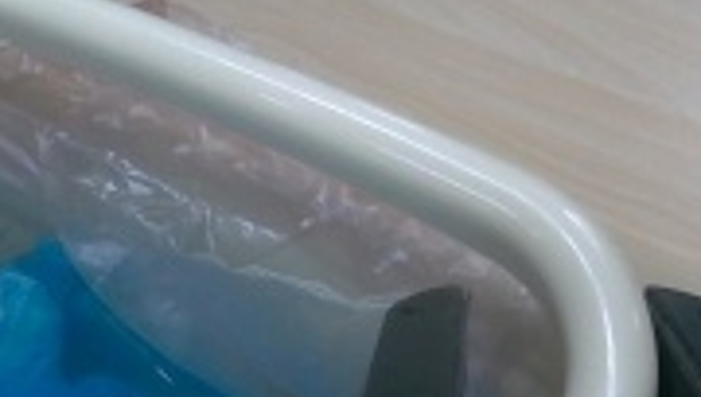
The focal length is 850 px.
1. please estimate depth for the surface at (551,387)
around 9.6 cm
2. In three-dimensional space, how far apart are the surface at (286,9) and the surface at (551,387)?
around 33.3 cm
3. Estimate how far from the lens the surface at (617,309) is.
around 8.4 cm
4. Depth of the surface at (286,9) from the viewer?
around 40.7 cm
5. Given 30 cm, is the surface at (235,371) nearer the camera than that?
yep
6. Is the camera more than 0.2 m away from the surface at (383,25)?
yep
